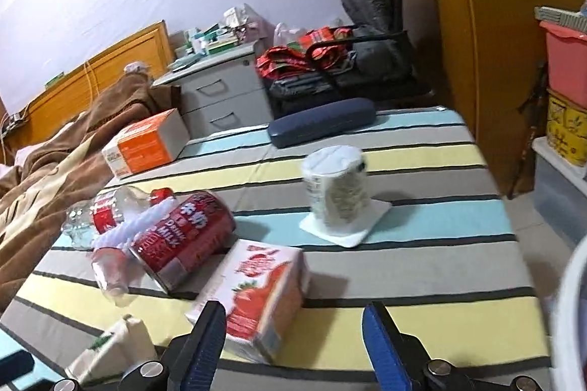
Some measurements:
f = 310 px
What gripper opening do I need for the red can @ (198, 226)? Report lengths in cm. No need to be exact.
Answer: 5 cm
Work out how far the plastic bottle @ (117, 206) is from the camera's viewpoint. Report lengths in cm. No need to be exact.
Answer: 29 cm
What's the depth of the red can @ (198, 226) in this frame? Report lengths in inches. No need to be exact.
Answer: 9 in
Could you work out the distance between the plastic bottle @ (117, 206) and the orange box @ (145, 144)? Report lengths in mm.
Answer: 189 mm
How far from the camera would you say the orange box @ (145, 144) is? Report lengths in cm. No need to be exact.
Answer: 44 cm
